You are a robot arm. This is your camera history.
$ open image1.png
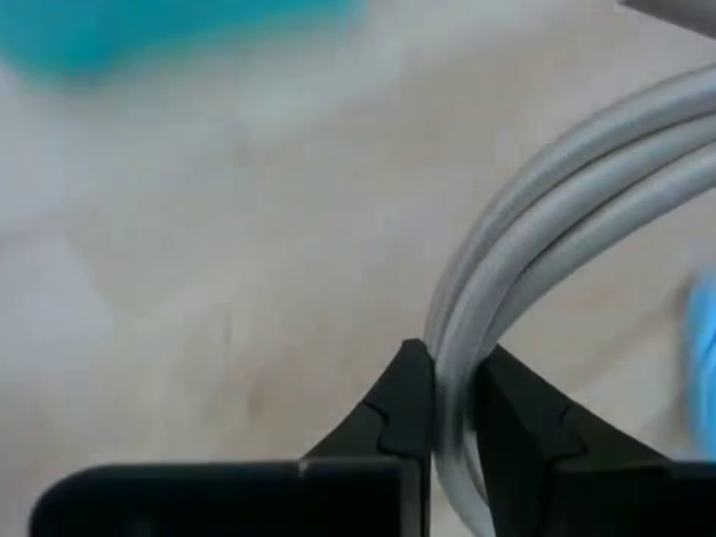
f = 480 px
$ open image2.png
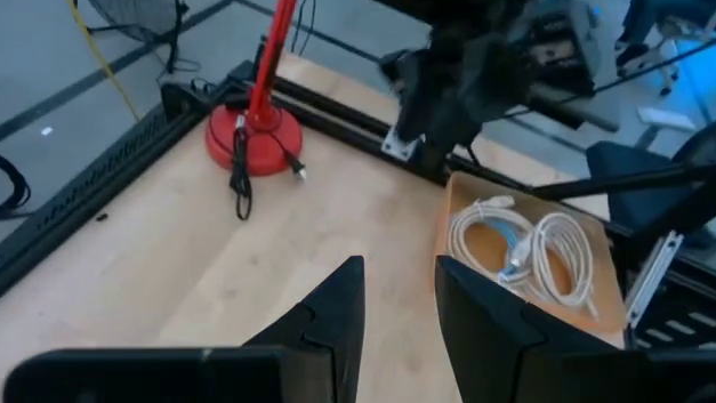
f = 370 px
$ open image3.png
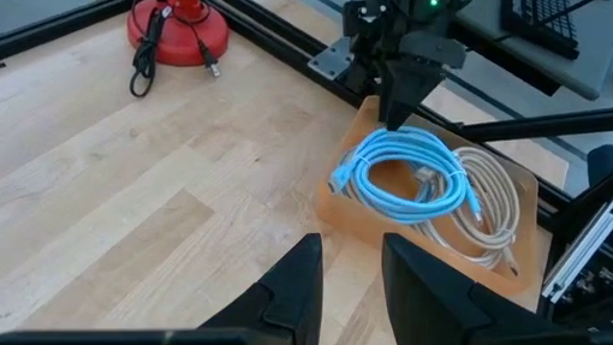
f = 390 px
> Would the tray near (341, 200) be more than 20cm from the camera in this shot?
yes
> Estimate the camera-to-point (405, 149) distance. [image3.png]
47.3cm from the camera.
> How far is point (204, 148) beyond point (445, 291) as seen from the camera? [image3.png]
It's 42.9cm deeper.
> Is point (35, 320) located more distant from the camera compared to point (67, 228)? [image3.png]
no
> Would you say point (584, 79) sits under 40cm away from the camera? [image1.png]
yes
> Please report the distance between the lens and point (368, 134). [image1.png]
25.0cm.
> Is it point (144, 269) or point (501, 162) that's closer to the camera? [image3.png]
point (144, 269)
